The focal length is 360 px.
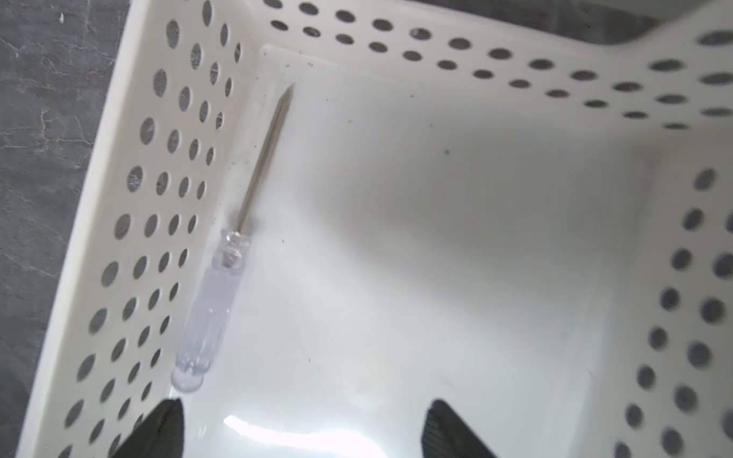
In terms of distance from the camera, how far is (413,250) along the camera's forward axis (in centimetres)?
17.4

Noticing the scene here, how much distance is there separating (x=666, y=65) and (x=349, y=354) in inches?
6.00

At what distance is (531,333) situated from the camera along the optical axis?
6.97 inches

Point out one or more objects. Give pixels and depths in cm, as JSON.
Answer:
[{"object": "white perforated bin", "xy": [424, 222], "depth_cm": 17.3}, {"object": "screwdriver", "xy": [219, 289], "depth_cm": 17.1}]

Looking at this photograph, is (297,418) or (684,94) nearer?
(684,94)

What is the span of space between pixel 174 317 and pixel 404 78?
0.15m

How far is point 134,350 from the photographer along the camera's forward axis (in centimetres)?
13.2

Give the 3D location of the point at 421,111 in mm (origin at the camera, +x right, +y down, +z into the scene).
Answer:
(24, -51, 169)

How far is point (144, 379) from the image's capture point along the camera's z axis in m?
0.15

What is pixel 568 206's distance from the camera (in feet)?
0.57

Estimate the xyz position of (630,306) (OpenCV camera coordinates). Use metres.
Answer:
(0.111, 0.030, 0.174)

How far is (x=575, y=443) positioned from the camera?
0.18 metres

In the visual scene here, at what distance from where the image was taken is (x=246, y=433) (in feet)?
0.58

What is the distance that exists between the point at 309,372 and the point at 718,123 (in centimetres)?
18.4

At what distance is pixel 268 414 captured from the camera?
17.7 centimetres

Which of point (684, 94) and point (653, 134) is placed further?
point (653, 134)

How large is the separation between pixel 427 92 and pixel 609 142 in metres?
0.08

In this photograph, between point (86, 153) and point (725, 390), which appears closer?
point (725, 390)
